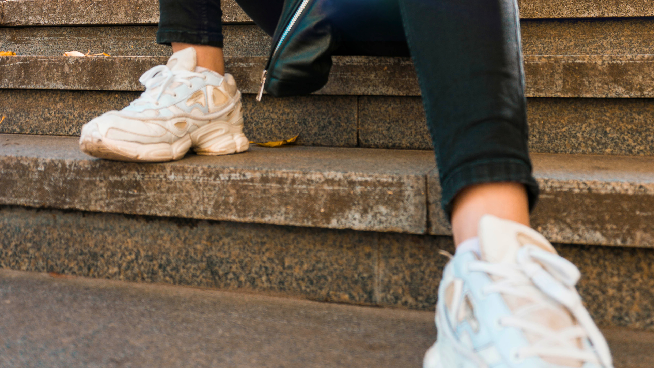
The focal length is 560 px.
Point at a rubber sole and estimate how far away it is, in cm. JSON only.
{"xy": [175, 150], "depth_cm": 88.8}
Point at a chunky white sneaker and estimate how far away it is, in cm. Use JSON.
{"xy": [171, 117], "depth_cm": 88.1}
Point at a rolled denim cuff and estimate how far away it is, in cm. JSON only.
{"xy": [488, 177], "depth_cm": 58.0}
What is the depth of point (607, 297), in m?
0.75
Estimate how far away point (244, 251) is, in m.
0.86
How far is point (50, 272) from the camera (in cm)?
92.9
